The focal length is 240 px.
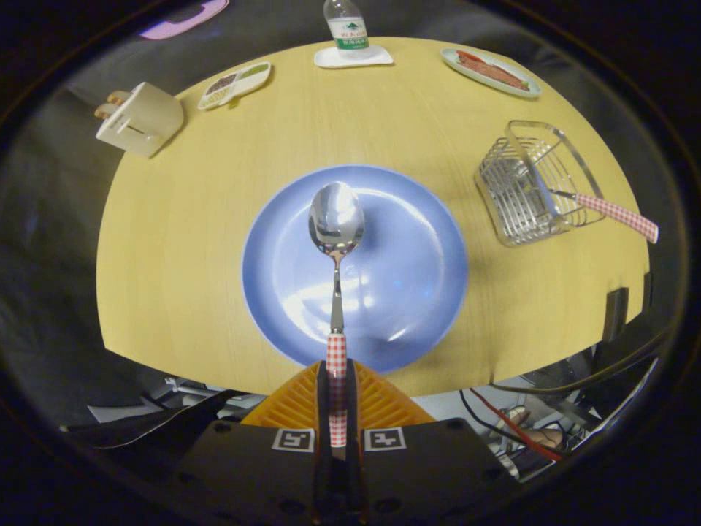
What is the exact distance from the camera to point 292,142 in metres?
0.267

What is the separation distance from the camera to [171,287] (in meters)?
0.262

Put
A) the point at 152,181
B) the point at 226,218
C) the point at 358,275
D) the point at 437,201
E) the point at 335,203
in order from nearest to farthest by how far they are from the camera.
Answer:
the point at 335,203, the point at 437,201, the point at 358,275, the point at 226,218, the point at 152,181

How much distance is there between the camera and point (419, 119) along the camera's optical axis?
24.7 centimetres

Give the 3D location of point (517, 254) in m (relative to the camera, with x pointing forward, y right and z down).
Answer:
(0.207, 0.175, -0.012)

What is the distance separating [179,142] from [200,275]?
0.324 m

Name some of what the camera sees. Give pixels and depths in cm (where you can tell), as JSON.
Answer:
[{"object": "cream box", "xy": [139, 118]}, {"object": "fork", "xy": [619, 215]}, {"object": "small divided dish", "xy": [234, 83]}, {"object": "water bottle", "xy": [347, 28]}, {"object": "round wooden table", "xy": [195, 241], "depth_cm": 26.6}, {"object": "wire cutlery holder", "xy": [529, 185]}]

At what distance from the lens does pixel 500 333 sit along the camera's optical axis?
0.196 m

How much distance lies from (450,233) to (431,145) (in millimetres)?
134

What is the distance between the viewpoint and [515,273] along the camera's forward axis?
0.205 metres

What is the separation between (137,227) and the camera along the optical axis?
29.9cm

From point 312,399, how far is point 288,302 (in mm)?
143

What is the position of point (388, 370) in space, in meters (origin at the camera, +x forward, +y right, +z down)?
(0.184, 0.033, 0.105)

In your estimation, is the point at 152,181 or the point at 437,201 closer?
the point at 437,201

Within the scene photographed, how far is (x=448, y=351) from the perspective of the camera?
0.659 ft

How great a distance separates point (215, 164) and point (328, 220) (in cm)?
24.8

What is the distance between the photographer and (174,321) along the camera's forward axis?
0.824 ft

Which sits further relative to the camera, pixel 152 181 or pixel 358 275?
pixel 152 181
